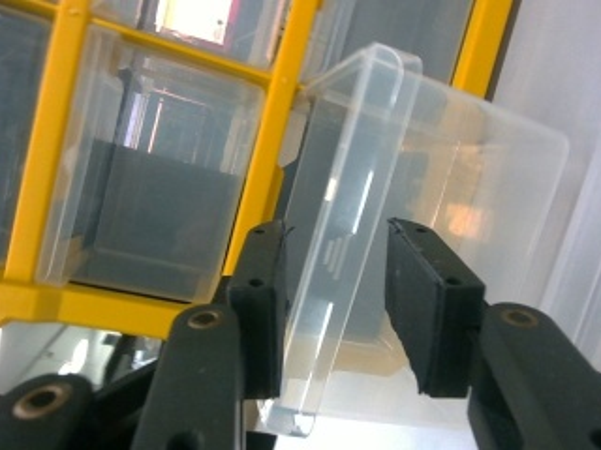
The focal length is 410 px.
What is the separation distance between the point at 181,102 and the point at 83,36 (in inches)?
1.84

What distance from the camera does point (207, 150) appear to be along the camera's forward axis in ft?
0.653

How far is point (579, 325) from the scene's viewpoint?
0.142 metres

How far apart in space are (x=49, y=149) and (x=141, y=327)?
89 mm

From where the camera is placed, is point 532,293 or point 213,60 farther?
point 213,60

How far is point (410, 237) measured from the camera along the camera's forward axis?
9.6 centimetres

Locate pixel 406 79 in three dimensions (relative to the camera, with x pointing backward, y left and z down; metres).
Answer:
(-0.108, -0.028, -0.039)

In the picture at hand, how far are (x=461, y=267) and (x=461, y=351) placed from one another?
0.054 feet

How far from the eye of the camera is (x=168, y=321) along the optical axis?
0.195m

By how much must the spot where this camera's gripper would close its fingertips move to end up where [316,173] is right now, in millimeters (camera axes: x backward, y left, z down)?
(-87, 3, -32)

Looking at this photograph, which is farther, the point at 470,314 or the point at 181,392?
the point at 470,314

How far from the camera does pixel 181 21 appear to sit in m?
0.189

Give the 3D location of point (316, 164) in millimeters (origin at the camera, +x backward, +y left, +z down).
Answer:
(-199, -8, -30)

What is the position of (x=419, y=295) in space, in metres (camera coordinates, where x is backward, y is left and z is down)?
(-0.085, -0.025, 0.015)

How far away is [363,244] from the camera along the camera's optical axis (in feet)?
0.366

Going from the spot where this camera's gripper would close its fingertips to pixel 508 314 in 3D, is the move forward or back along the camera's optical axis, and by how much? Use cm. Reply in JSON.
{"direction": "back", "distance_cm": 4.0}

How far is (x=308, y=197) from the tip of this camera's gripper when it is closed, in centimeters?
9.0

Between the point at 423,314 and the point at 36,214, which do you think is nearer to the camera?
the point at 423,314

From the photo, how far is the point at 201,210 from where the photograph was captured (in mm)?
202

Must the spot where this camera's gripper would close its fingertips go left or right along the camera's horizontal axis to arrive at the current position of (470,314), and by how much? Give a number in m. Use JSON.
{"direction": "right", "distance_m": 0.021}

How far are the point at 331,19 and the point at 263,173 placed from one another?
0.080 meters

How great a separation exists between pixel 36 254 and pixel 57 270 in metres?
0.011

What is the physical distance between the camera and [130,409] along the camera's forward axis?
0.063 metres

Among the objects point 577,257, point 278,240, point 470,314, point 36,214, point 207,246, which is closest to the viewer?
point 470,314

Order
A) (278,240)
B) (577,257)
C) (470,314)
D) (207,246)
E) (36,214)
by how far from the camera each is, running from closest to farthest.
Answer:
(470,314)
(278,240)
(577,257)
(36,214)
(207,246)

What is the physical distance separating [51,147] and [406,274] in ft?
0.524

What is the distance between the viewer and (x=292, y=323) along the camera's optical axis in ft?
0.369
